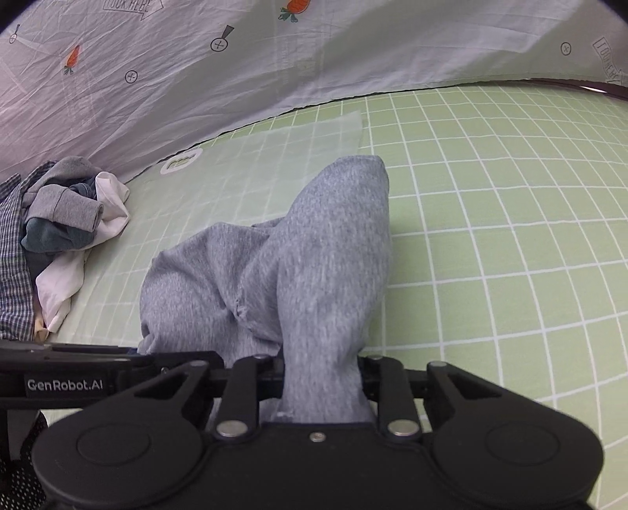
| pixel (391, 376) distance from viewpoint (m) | 0.08 |
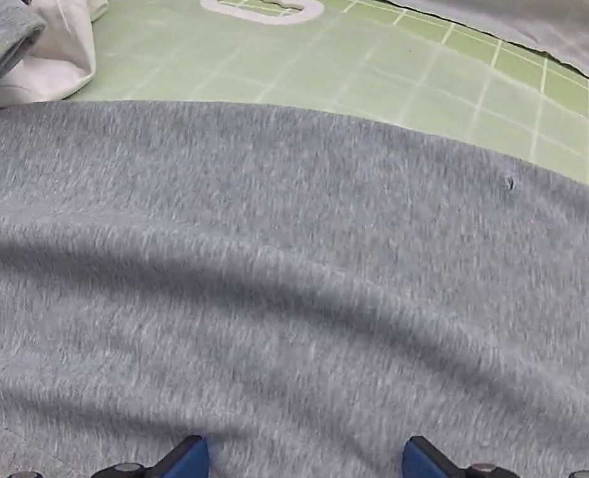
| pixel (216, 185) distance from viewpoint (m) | 0.23 |
